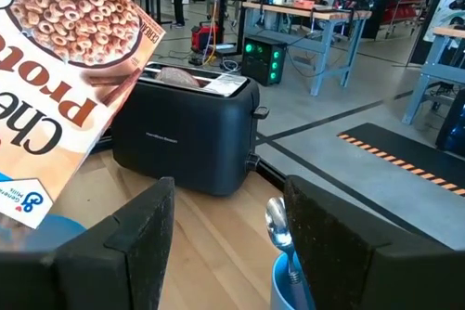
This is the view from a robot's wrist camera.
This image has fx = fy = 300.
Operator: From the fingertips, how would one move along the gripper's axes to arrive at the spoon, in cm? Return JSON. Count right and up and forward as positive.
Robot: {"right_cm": 6.5, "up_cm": -11.5, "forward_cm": 14.5}
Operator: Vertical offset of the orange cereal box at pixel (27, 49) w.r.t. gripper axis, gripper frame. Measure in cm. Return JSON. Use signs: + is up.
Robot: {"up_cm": 3.7}
